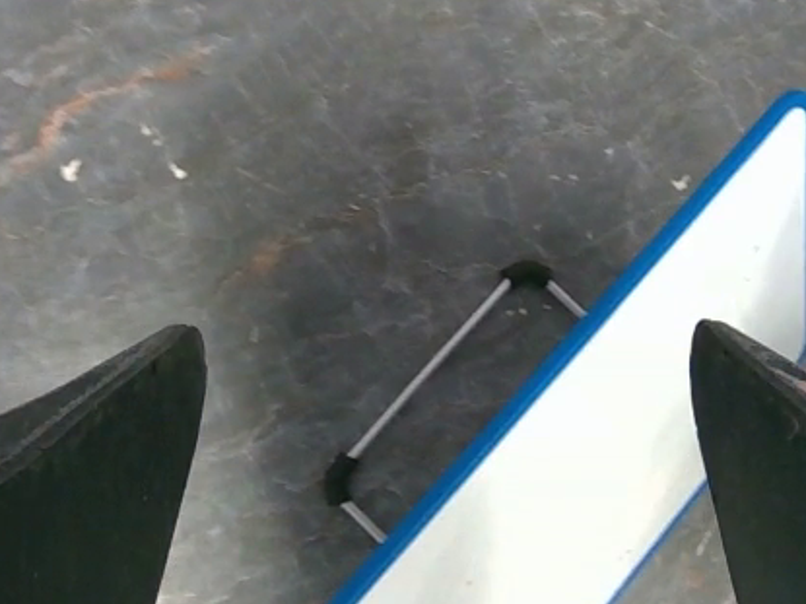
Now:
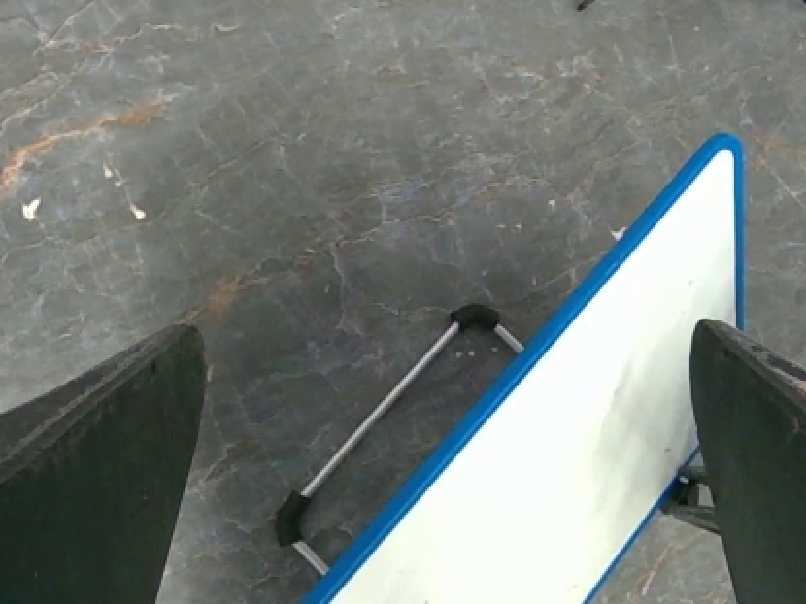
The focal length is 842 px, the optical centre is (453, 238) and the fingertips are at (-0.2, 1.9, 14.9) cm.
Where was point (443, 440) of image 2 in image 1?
[489, 421]
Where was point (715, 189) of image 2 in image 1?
[786, 150]
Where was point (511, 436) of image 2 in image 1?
[556, 421]
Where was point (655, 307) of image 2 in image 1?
[717, 276]
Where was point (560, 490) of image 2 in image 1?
[609, 466]
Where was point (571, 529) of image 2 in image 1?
[622, 501]
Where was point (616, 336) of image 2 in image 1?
[675, 308]
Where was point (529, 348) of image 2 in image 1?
[584, 319]
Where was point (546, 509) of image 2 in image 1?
[595, 486]
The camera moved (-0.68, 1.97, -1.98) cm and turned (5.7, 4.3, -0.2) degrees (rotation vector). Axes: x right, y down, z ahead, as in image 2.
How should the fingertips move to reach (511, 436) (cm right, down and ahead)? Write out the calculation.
In image 1: (556, 421)
Lens distortion: small
Corrected for the turn = (556, 421) rotated by (-5.7, -4.3, 0.2) degrees = (493, 510)
Shift in y = 510 - 436 = 74 px
Pixels from centre = 510 - 238 = 272 px
Depth = (focal length * move down - pixels from centre * move ahead) / shift = (842 * 1.97 - 272 * (-1.98)) / 74 = (1658.74 - (-538.56)) / 74 = 2197.3 / 74 = 29.7 cm
Right of the camera = (x - centre x) * depth / focal length = (511 - 453) * 29.7 / 842 = 2.0 cm
Down from the camera = (y - centre y) * depth / focal length = (436 - 238) * 29.7 / 842 = 7.0 cm
From the fingertips = (right, down, depth) - fingertips = (2.0, 7.0, 29.7) - (-0.2, 1.9, 14.9) = (2.2, 5.1, 14.8) cm
Between the fingers? no
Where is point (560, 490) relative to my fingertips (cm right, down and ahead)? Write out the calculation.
In image 1: (609, 466)
Lens distortion: small
Corrected for the turn = (609, 466) rotated by (-5.7, -4.3, 0.2) degrees = (547, 556)
Shift in y = 556 - 490 = 66 px
Pixels from centre = 556 - 238 = 318 px
Depth = (focal length * move down - pixels from centre * move ahead) / shift = (842 * 1.97 - 318 * (-1.98)) / 66 = (1658.74 - (-629.64)) / 66 = 2288.38 / 66 = 34.7 cm
Right of the camera = (x - centre x) * depth / focal length = (560 - 453) * 34.7 / 842 = 4.4 cm
Down from the camera = (y - centre y) * depth / focal length = (490 - 238) * 34.7 / 842 = 10.4 cm
From the fingertips = (right, down, depth) - fingertips = (4.4, 10.4, 34.7) - (-0.2, 1.9, 14.9) = (4.6, 8.5, 19.8) cm
Between the fingers? no
